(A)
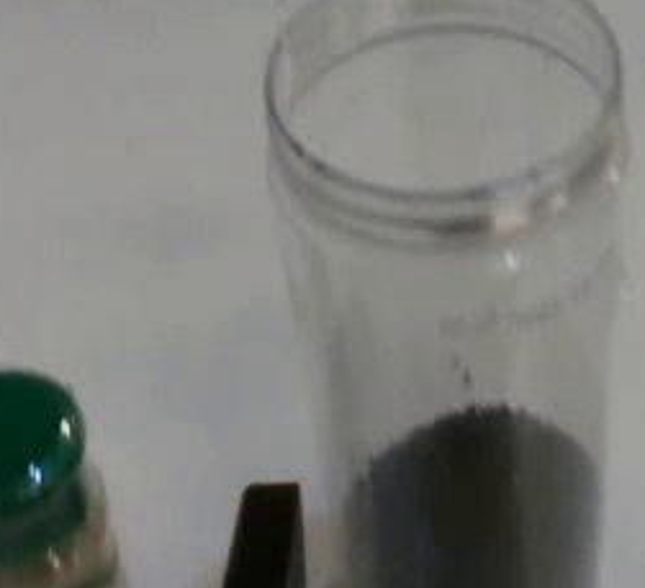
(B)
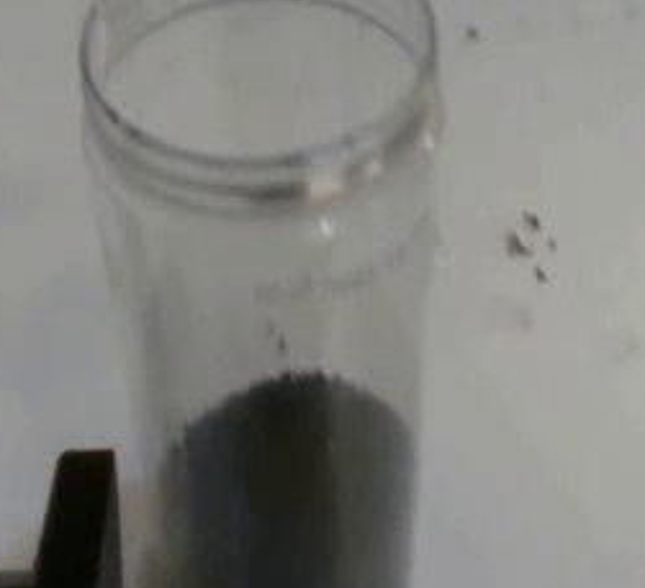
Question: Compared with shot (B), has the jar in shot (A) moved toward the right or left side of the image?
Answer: Right

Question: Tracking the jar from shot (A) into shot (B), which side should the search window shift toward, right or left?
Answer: Left

